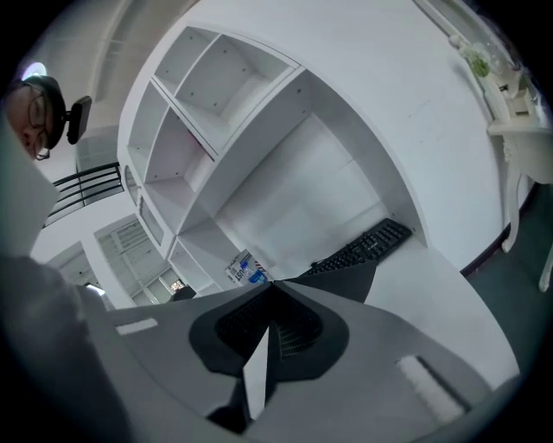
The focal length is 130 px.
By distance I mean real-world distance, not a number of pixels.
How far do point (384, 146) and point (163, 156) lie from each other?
0.773 metres

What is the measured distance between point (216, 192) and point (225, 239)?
304 millimetres

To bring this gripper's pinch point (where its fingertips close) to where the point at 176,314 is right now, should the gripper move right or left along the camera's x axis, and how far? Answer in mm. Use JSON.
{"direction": "left", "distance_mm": 45}

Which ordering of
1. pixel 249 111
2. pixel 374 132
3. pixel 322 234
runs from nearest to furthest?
pixel 374 132 < pixel 249 111 < pixel 322 234

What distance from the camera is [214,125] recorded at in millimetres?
358

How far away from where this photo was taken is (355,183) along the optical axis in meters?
0.454

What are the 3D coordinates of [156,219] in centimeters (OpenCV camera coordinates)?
(-55.3, -0.2, 47.8)

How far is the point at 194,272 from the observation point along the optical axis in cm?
68.2

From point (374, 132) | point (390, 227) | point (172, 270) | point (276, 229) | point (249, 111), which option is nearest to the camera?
point (374, 132)

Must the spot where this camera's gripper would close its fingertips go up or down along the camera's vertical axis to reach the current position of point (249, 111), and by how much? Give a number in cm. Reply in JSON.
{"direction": "up", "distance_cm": 29.3}

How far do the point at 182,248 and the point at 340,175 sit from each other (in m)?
0.873

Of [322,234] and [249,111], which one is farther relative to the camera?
[322,234]

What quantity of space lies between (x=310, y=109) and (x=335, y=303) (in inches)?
21.07

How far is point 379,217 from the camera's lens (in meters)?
0.441

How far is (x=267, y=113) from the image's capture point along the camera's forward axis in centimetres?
25.7

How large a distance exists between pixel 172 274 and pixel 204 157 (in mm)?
7351

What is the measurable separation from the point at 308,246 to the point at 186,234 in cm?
57.7

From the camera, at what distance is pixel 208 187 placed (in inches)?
14.74

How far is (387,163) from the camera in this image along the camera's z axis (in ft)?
0.727

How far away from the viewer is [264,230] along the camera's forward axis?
2.253 ft

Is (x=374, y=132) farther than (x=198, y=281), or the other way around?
(x=198, y=281)

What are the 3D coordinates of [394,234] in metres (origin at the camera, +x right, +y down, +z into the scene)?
(0.380, 0.046, 0.334)

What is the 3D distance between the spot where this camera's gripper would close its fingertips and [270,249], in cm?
63.0

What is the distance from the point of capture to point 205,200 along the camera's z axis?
433mm

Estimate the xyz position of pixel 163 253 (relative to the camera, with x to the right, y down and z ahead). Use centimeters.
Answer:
(-62.8, 18.5, 58.1)

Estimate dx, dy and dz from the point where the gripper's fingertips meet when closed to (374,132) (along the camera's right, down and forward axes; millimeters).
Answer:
(198, -222, 84)

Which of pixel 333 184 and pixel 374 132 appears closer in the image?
pixel 374 132
